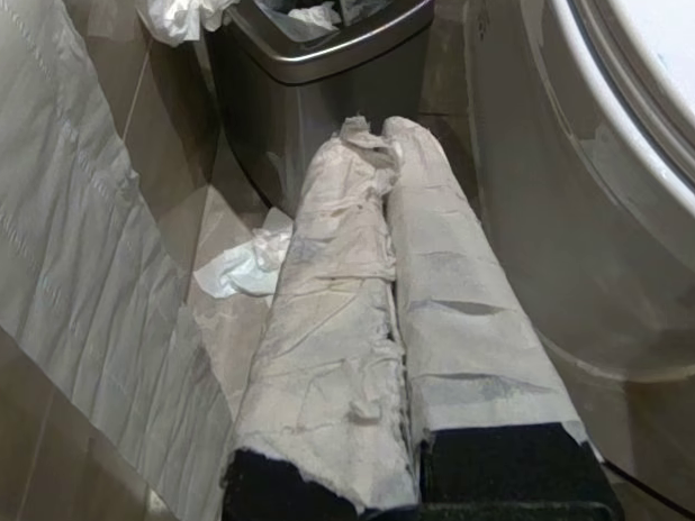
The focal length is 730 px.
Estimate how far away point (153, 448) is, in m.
0.38
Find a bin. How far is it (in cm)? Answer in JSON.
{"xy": [301, 75], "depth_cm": 61.4}
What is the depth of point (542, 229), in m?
0.62
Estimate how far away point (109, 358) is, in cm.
31.4
